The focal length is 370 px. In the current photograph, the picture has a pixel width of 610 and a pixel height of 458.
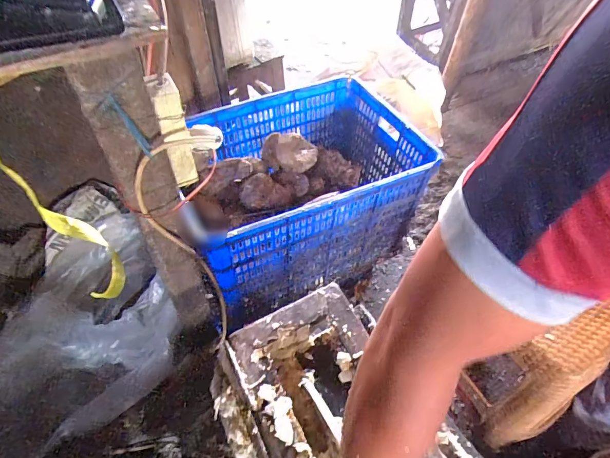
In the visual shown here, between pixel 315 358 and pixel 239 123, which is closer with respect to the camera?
pixel 315 358

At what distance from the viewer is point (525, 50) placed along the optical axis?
1.855 metres

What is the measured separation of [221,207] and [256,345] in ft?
2.041

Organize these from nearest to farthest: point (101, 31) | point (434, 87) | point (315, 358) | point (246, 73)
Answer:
point (101, 31), point (315, 358), point (434, 87), point (246, 73)

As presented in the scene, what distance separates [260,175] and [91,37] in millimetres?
620

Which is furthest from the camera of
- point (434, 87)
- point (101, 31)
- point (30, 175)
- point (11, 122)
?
point (434, 87)

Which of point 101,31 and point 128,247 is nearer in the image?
point 101,31

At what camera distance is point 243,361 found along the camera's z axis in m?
0.457

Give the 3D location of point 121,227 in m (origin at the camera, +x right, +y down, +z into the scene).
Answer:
(-0.575, -0.006, 1.163)

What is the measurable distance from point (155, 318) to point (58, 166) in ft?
1.726

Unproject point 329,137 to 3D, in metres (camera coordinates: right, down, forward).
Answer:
(0.077, -0.288, 1.173)

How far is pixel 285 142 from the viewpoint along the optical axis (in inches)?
40.52

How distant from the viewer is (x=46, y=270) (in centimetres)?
111.3

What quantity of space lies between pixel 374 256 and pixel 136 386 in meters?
0.764

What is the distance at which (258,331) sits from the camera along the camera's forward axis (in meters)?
0.477

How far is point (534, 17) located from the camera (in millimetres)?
1701

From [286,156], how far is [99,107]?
59.3 cm

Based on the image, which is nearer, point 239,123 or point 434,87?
point 239,123

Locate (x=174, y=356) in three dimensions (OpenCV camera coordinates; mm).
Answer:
(-368, 358, 1045)

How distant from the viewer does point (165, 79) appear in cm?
51.5

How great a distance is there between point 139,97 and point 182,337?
0.741 m

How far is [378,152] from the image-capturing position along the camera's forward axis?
1114 millimetres

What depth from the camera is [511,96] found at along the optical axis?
1740 millimetres
